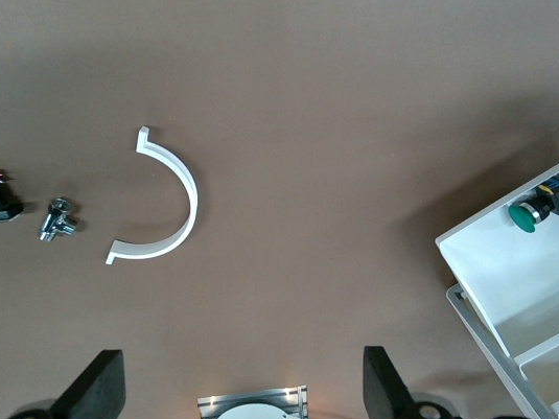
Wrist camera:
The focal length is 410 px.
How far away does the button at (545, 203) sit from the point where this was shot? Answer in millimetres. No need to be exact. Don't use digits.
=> four hundred eighty-eight millimetres
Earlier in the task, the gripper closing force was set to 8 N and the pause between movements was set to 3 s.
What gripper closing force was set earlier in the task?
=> 8 N
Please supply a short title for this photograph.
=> Assorted Parts on a Brown Surface
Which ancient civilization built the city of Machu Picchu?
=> The Inca civilization
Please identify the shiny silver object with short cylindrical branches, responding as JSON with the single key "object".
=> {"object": "metal fitting"}
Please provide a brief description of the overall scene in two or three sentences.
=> A plain brown surface holds a white curved strip, a small shiny metal fitting and a partly visible black object at the left edge. At the right is an open white drawer-like container with a green-capped black item inside. Dark gripper parts are visible along the bottom edge.
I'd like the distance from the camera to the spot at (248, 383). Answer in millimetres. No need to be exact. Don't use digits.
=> six hundred eighty-nine millimetres
